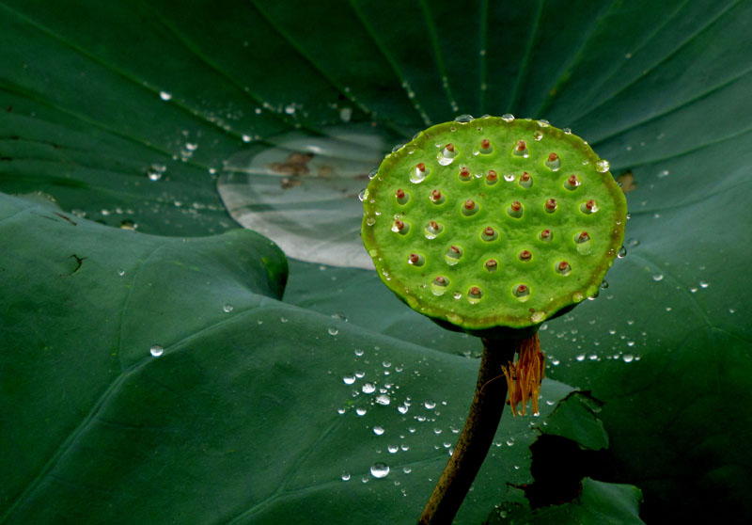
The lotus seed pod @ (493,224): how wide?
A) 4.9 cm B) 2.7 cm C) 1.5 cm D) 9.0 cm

D

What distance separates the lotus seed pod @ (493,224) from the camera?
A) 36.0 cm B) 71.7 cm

A

